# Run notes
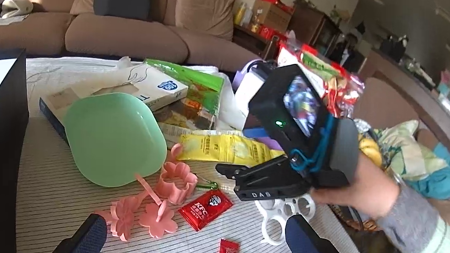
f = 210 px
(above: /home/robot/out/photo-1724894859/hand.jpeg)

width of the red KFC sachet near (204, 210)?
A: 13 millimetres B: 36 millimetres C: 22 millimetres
B
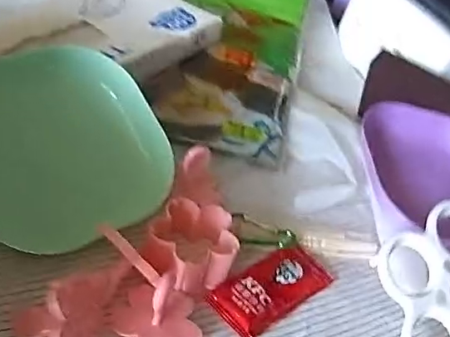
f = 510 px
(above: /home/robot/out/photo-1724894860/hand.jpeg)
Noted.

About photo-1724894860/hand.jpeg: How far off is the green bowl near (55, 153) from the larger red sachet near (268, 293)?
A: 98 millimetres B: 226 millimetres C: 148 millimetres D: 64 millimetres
C
